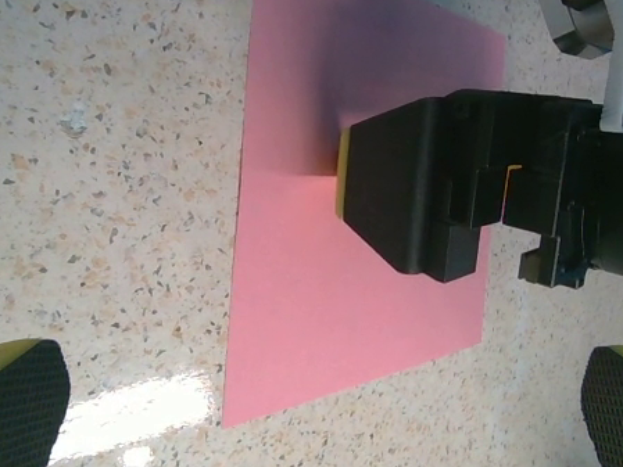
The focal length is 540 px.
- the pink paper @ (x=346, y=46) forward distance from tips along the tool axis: 6.6 inches
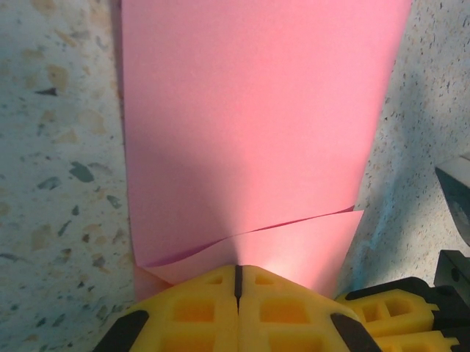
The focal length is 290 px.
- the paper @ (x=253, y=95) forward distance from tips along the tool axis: 0.5 inches
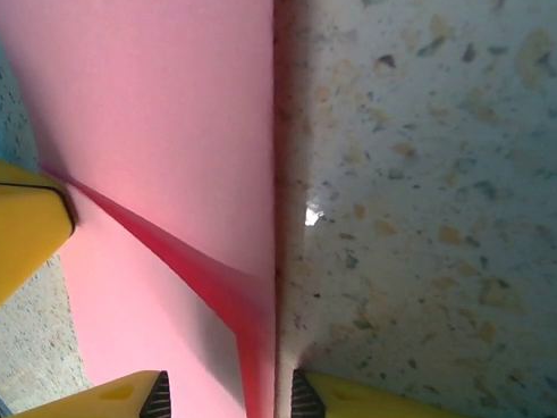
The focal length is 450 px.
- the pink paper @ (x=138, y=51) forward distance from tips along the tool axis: 1.0 inches
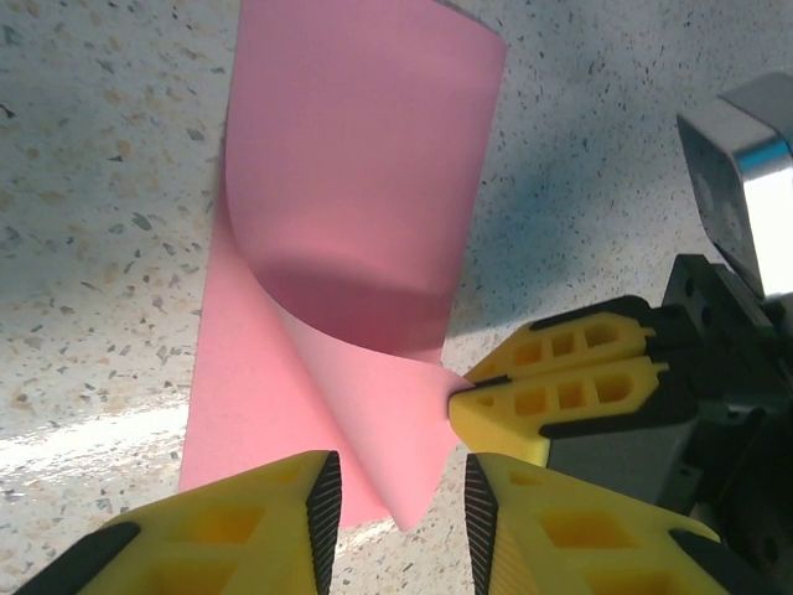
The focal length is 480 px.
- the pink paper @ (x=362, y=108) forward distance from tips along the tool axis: 3.7 inches
